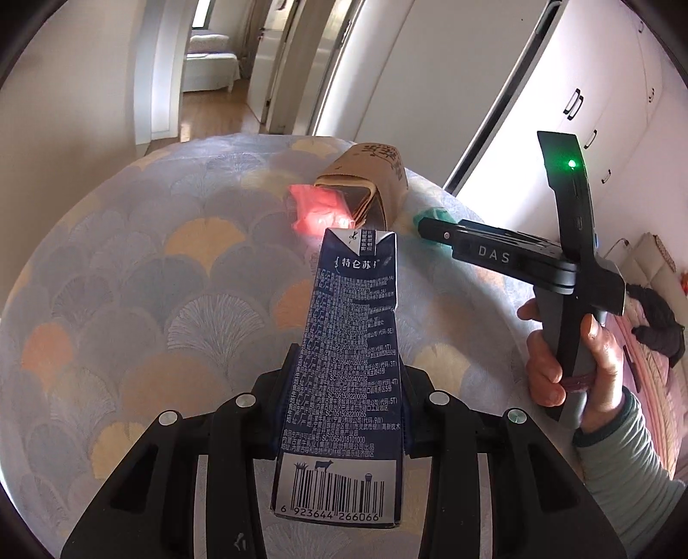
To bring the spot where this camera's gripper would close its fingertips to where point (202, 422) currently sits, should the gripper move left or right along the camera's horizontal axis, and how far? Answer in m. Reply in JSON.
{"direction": "left", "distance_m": 0.047}

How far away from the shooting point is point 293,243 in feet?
0.627

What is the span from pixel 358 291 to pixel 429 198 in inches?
9.33

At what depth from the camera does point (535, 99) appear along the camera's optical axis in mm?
431

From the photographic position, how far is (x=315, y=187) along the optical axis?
0.664ft

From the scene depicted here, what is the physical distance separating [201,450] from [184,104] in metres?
3.317

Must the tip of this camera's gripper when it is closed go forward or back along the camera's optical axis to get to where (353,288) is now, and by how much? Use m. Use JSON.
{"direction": "back", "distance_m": 0.023}

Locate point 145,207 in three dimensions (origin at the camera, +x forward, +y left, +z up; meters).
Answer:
(0.165, 0.163, 0.062)

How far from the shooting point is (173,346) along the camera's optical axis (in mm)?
122

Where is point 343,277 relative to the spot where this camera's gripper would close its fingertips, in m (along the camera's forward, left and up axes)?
(-0.020, 0.000, 0.037)

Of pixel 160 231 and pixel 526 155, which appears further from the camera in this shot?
pixel 526 155

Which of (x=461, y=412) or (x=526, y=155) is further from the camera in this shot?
(x=526, y=155)

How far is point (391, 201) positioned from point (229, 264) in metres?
0.140

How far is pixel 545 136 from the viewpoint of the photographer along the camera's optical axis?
107 millimetres

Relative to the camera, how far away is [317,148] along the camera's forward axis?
0.922ft

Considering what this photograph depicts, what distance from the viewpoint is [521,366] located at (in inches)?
7.58

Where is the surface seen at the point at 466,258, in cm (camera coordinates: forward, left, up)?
(15.8, -7.9, 1.6)

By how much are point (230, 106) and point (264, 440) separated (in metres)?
3.146

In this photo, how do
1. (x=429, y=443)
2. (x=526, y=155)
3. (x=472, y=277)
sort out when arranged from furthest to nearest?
(x=526, y=155), (x=472, y=277), (x=429, y=443)

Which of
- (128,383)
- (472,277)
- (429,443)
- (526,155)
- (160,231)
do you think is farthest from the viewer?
(526,155)

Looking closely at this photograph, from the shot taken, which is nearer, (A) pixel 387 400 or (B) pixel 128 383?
(A) pixel 387 400

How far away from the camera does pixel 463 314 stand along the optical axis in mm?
205

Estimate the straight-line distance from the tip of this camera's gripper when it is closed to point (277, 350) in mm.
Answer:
40

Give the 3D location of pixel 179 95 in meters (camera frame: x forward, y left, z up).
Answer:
(1.340, 1.270, 1.446)

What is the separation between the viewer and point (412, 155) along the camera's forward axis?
2.569 feet

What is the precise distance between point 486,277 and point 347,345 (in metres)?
0.213

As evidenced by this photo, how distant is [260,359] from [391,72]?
1.072 m
